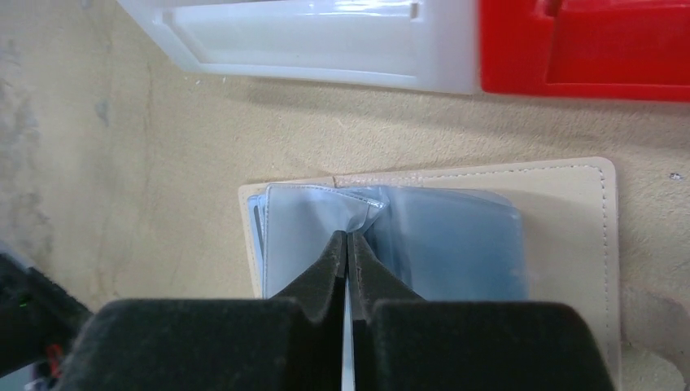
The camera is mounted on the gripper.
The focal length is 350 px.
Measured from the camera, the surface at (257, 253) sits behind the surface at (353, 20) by 9.7 cm.
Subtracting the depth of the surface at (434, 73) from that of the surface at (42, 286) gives 24.1 cm.
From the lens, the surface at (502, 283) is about 13.1 cm away.
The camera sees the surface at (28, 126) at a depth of 29.2 cm.
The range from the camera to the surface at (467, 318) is 3.3 cm.
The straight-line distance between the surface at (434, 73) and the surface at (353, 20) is 2.6 cm.
